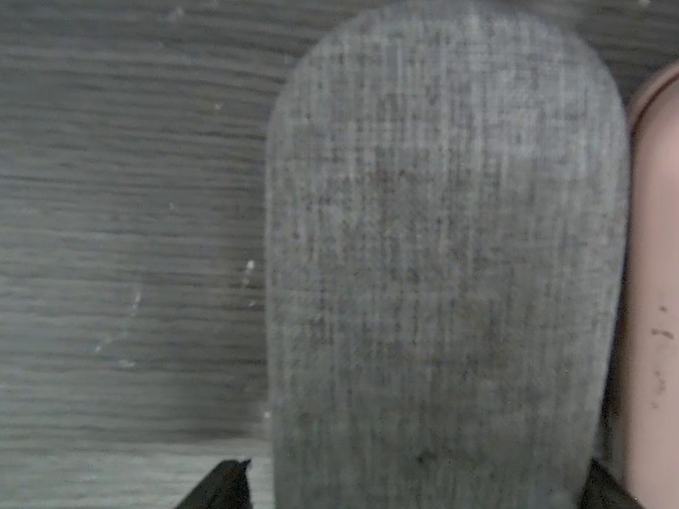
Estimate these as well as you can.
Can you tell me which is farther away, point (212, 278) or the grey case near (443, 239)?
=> Point (212, 278)
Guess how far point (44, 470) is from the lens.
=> 0.111 m
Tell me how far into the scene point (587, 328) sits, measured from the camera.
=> 0.063 m
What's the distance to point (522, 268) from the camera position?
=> 0.060 m
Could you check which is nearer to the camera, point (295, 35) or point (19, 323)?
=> Point (295, 35)
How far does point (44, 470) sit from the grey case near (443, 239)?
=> 0.108 m
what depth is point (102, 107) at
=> 0.084 m
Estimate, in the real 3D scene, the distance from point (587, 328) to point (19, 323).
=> 0.110 m
